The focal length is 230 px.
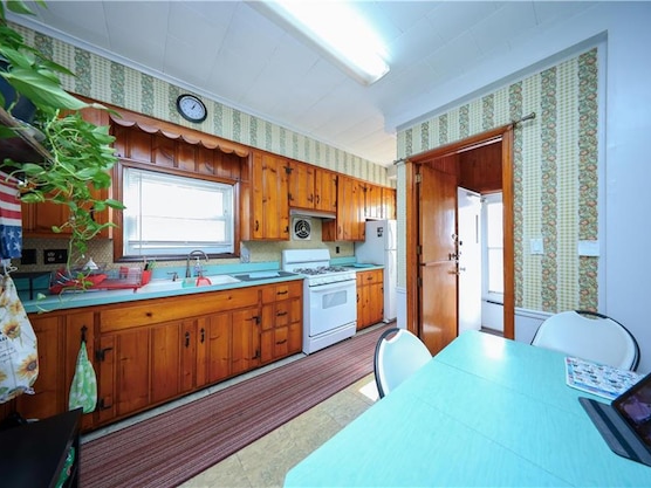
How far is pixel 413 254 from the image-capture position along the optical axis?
97.1 inches

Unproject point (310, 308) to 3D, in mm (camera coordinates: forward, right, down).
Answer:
(2761, -150, 760)

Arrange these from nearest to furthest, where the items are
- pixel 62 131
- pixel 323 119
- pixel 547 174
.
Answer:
1. pixel 62 131
2. pixel 547 174
3. pixel 323 119

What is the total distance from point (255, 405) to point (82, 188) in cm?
186

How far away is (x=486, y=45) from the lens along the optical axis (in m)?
1.73

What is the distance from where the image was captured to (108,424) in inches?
69.4

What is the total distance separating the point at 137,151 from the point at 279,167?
1366 millimetres

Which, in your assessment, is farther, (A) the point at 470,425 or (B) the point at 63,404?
(B) the point at 63,404

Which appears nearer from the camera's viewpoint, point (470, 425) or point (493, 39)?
point (470, 425)

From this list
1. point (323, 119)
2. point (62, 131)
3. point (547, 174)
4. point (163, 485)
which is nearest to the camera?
point (62, 131)

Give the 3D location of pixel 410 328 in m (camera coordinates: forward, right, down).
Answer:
(2.44, 0.92, 0.90)

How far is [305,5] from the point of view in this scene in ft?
4.85

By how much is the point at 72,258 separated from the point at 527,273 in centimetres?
359

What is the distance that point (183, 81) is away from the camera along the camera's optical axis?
91.0 inches

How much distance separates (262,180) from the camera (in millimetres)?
2830

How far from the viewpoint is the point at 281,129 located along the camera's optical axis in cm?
303

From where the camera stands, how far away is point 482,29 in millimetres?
1610

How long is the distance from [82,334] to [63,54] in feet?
6.82

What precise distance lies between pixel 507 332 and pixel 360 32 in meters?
2.55

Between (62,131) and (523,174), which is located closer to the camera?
(62,131)

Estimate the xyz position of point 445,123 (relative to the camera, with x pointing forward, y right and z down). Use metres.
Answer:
(2.19, 1.17, -1.16)

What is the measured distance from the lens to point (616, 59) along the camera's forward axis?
1.32 meters

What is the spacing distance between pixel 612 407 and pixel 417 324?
67.7 inches
